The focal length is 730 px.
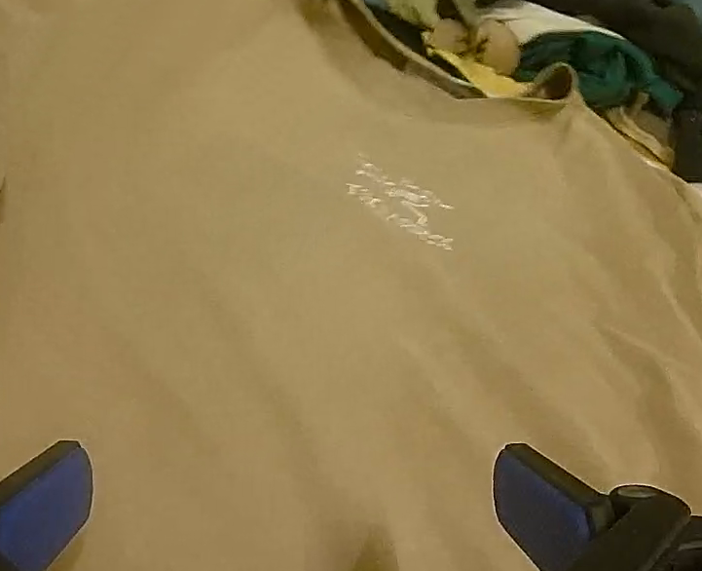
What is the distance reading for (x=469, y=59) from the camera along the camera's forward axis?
1131mm

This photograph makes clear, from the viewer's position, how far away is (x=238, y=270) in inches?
11.32

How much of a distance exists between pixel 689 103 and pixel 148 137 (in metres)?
1.103

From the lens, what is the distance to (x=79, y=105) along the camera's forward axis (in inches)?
13.17

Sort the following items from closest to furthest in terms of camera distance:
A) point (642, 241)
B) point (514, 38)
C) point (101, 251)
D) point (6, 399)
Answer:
1. point (6, 399)
2. point (101, 251)
3. point (642, 241)
4. point (514, 38)

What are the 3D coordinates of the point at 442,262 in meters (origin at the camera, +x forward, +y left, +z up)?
(0.337, -0.042, 0.010)

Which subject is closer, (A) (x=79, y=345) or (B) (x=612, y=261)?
(A) (x=79, y=345)

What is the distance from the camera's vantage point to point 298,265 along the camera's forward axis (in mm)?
301

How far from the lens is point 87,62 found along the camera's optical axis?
36.0cm

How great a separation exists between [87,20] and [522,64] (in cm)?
87.5

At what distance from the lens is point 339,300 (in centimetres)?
29.4

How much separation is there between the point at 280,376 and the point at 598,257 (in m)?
0.217

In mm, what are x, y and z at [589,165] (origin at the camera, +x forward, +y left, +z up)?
(455, -155, 77)

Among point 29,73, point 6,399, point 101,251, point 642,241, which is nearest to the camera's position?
point 6,399

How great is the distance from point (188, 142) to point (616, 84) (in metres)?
0.966

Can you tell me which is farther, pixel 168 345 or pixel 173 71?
pixel 173 71

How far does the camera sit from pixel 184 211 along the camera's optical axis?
12.01 inches

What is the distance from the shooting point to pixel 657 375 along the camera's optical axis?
327 mm

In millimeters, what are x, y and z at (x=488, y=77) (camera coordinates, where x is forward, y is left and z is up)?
(1099, -217, 322)

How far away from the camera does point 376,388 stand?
26.7 cm

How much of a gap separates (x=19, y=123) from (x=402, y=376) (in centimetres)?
20.8

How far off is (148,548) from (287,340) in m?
0.097

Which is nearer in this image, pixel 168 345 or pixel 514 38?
pixel 168 345
